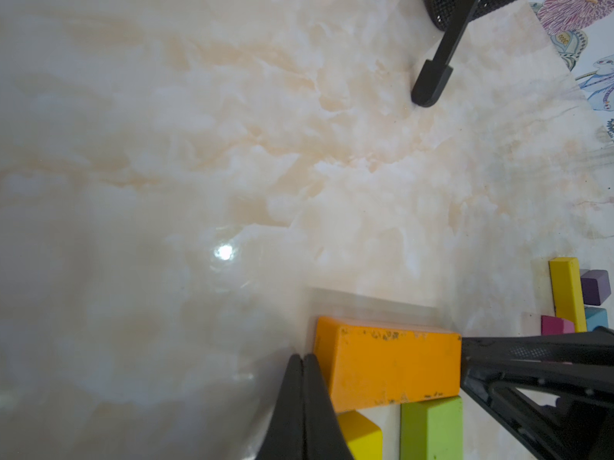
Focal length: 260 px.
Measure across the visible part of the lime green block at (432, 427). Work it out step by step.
Actual span ≈ 3.2 cm
Edges: (400, 427), (462, 427)
Apparent span = 462 − 400 = 62 px
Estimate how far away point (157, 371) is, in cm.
7.5
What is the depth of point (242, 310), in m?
0.09
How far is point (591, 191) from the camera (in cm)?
37.7
